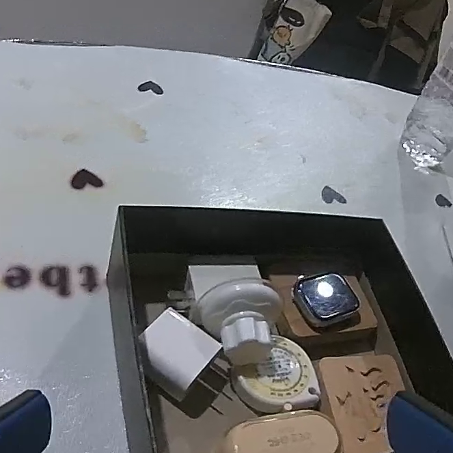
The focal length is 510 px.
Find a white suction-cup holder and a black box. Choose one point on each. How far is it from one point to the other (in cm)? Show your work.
White suction-cup holder: at (240, 309), depth ≈ 30.9 cm
Black box: at (153, 238), depth ≈ 33.2 cm
Difference in the image plane ≈ 7.2 cm
Depth difference = 33.2 − 30.9 = 2.3 cm
Straight-line distance = √(difference in the image plane² + depth difference²) = √(7.2² + 2.3²) = 7.6 cm
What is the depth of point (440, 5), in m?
1.090
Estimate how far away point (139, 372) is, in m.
0.241
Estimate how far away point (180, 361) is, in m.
0.294
